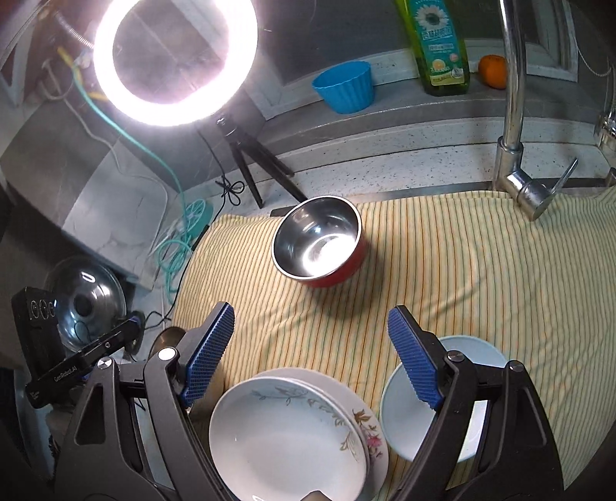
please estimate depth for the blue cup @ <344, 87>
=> 309 mm.
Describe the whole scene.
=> Dishes sit on a striped yellowish cloth beside a metal faucet, with two black gripper fingers with blue pads reaching in from the bottom. Behind them is a ledge holding a blue cup, a green bottle and an orange fruit. A bright ring light on a black tripod stands at the upper left, near some tangled cables.
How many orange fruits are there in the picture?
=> There is one orange fruit.
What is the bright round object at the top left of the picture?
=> A ring light
